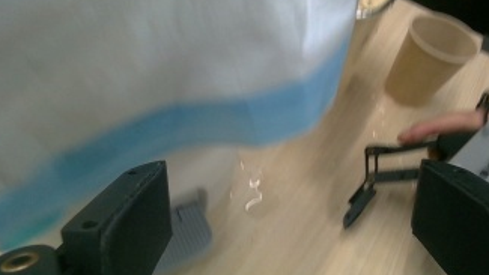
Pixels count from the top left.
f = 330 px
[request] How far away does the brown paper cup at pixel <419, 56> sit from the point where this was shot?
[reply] ~32.7 cm.
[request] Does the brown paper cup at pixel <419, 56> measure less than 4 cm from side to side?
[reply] No.
